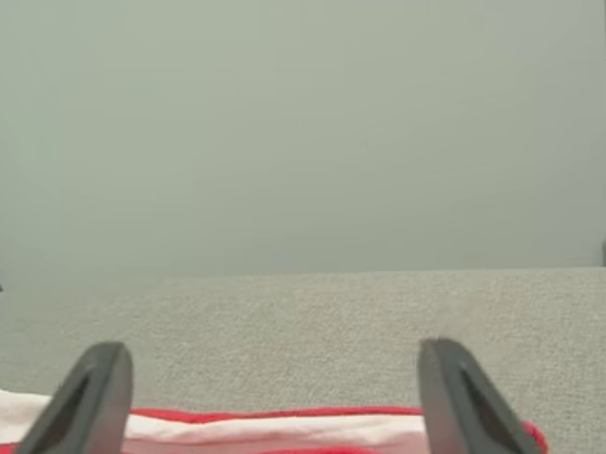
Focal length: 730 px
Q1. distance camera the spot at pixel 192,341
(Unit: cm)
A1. 47

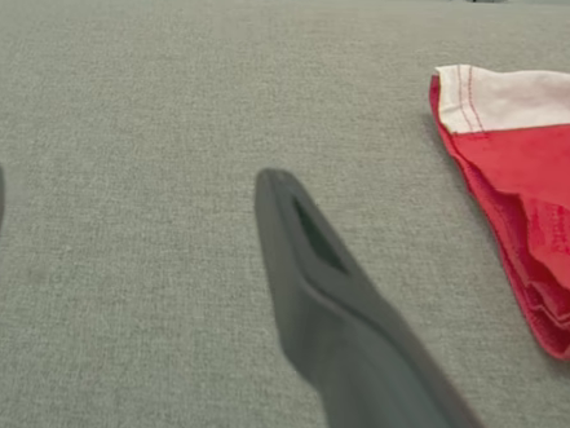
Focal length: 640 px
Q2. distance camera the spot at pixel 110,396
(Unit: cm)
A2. 22

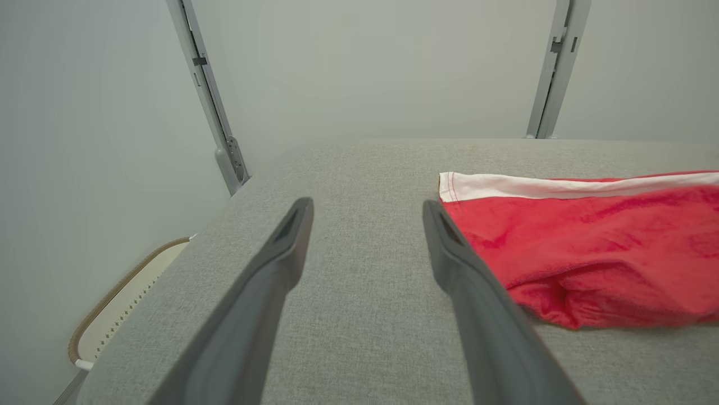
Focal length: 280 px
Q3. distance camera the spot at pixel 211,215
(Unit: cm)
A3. 83

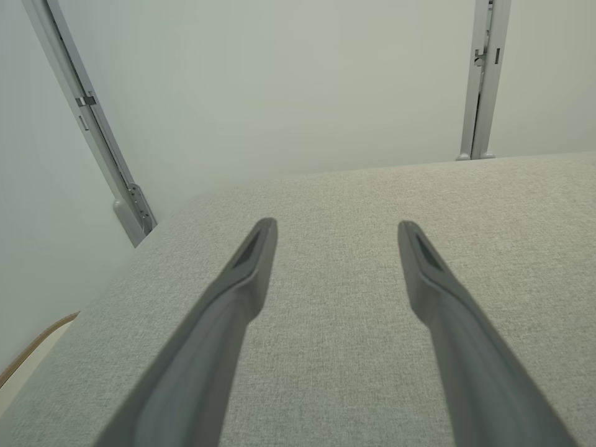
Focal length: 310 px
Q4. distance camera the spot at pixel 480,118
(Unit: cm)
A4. 74

